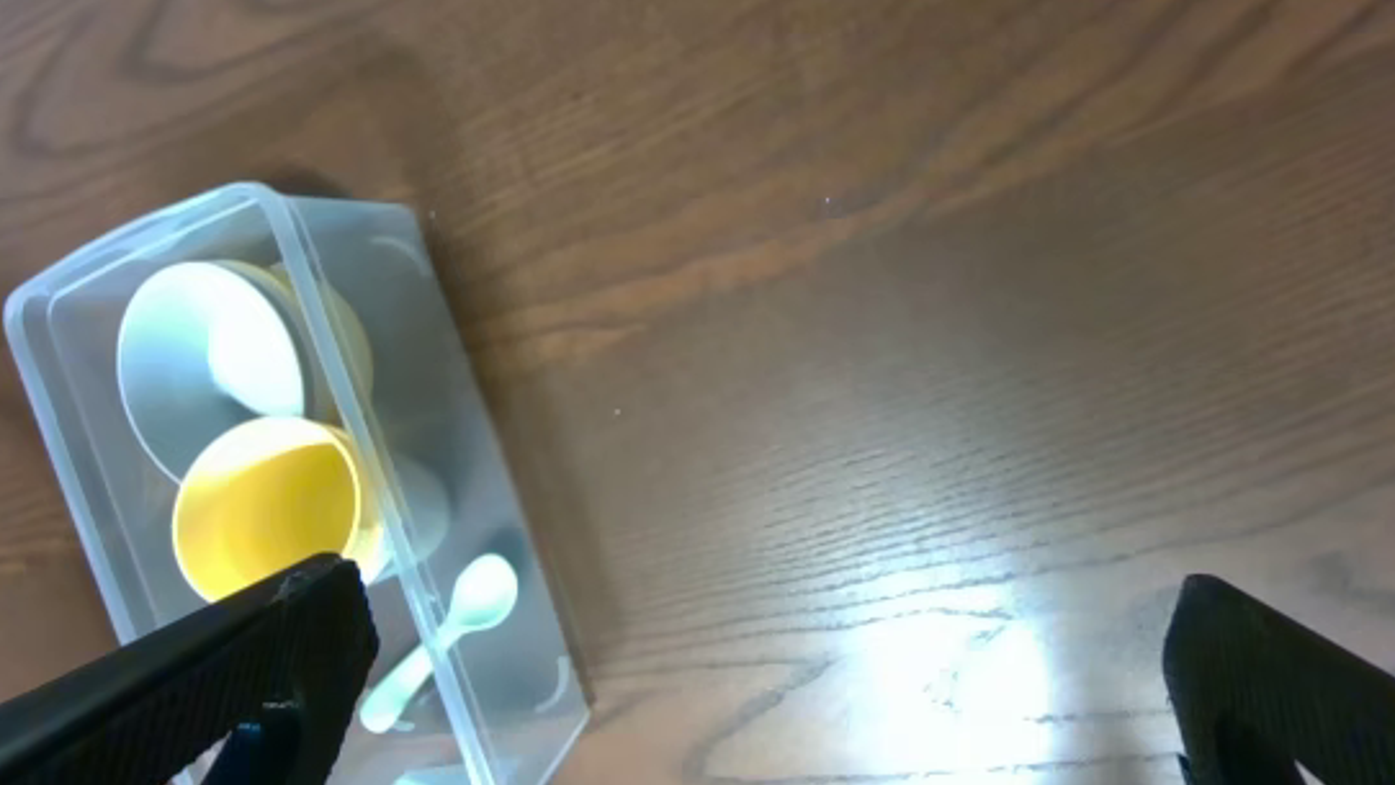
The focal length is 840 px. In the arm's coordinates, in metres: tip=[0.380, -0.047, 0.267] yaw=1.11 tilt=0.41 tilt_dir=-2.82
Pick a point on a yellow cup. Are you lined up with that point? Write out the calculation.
Yellow cup: pixel (276, 500)
Spot straight below the gripper: (951, 324)
Gap right in the image ~ -0.278 m
Gap up in the image ~ -0.080 m
Image right, in the arm's axes = (cos(yaw), sin(yaw)) = (cos(1.11), sin(1.11)) = (0.445, 0.896)
Image up, in the arm's axes = (-sin(yaw), cos(yaw)) = (-0.896, 0.445)
Move = gap right * image right + gap up * image up = -0.278 * (0.445, 0.896) + (-0.080) * (-0.896, 0.445) = (-0.052, -0.285) m
Goal = tip + move = (0.380, -0.047) + (-0.052, -0.285) = (0.328, -0.332) m
Distance to move = sqrt((-0.052)**2 + (-0.285)**2) = 0.290 m
Lined up (within 0.02 m)? 0.290 >= 0.02, so no
